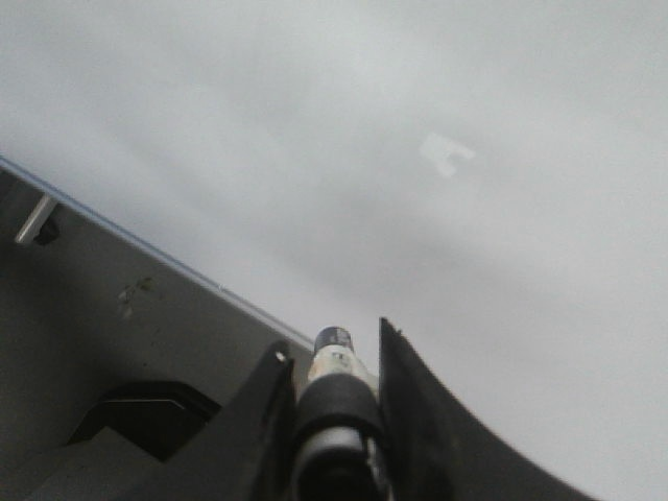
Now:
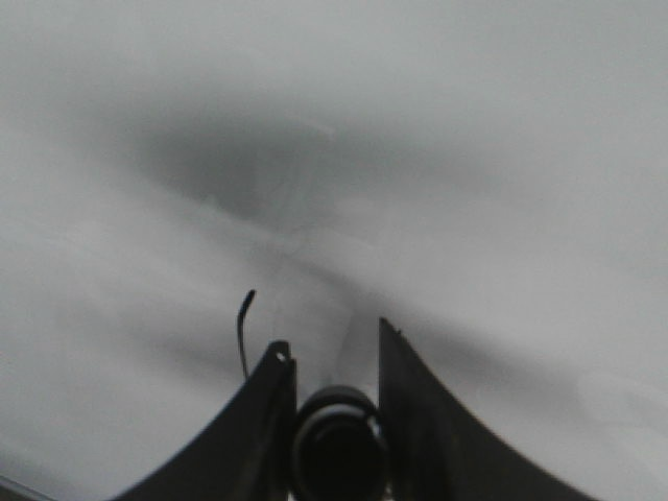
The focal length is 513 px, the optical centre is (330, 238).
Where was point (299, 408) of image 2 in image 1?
on the gripper
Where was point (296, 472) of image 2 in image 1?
on the gripper
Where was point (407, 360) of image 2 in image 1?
on the gripper
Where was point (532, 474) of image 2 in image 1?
on the gripper
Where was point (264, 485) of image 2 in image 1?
on the gripper
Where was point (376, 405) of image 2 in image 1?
on the gripper
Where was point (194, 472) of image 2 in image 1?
on the gripper
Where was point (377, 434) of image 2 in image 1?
on the gripper
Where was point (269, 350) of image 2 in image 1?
on the gripper
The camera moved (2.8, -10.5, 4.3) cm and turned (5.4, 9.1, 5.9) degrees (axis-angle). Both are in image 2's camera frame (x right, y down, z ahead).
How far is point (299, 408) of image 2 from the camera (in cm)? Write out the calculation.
Same point in image 1: it moves with the camera, so can't triangulate
Estimated depth ≈ 8.4 cm
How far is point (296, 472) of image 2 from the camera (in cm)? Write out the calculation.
Same point in image 1: it moves with the camera, so can't triangulate
Estimated depth ≈ 6.7 cm
